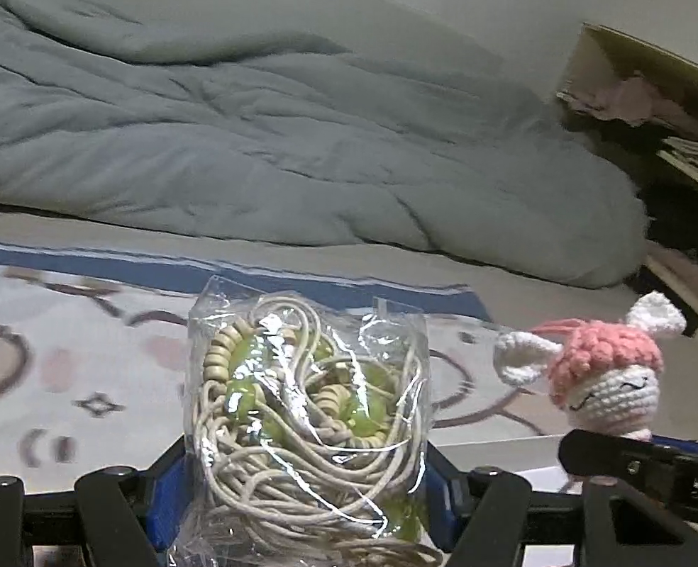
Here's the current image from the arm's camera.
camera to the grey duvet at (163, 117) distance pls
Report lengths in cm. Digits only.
73.1

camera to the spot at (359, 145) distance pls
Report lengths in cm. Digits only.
85.6

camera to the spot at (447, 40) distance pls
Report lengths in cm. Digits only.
127.9

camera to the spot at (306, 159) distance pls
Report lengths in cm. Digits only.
79.5

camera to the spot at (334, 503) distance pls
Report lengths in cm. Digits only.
12.6

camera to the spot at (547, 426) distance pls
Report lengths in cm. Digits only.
57.9

